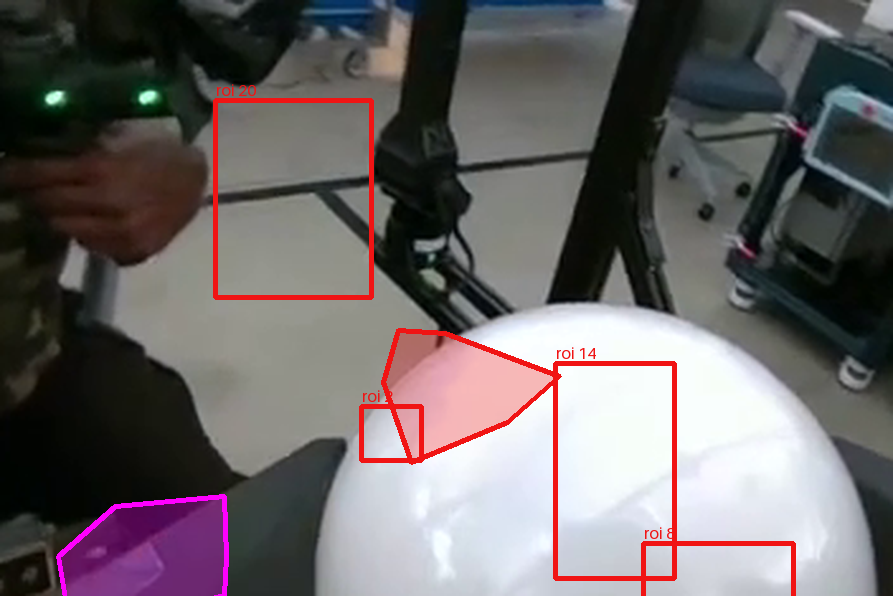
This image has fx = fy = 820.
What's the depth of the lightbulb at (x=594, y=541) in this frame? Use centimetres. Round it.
8 centimeters
